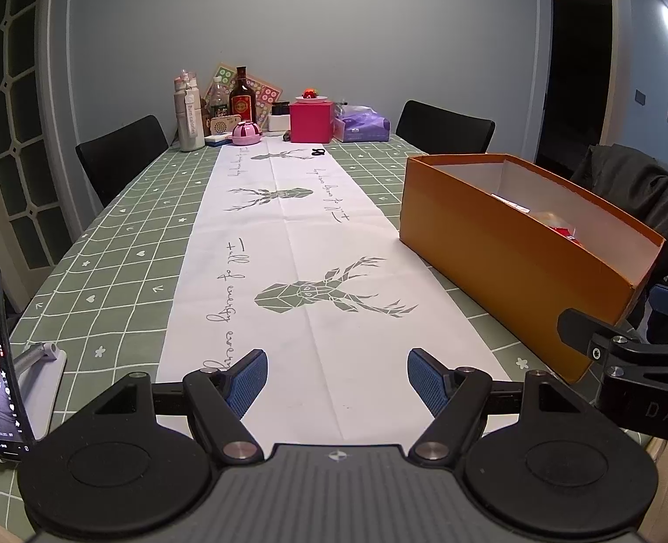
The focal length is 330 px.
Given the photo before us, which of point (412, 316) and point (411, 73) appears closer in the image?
point (412, 316)

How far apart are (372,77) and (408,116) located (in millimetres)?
249

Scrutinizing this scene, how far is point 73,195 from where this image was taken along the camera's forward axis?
1.076 metres

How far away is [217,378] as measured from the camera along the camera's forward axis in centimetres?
9.9

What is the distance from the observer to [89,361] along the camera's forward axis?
0.798 feet

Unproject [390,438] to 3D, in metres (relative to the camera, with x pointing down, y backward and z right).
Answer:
(0.117, -0.206, 0.039)

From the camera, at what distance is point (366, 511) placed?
0.141ft

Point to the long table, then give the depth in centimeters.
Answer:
[116,257], 39.8 centimeters

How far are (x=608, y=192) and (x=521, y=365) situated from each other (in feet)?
2.161

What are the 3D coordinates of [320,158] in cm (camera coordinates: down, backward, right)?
(-27.6, -76.5, -3.3)

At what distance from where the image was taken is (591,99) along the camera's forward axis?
1.857 m

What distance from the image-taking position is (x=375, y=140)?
933 mm

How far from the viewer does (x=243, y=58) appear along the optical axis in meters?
0.966

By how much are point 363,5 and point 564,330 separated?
1284 millimetres

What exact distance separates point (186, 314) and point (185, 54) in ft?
3.597

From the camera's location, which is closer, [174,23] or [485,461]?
[485,461]

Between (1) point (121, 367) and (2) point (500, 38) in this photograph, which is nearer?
(1) point (121, 367)

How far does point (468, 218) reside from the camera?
0.311 meters
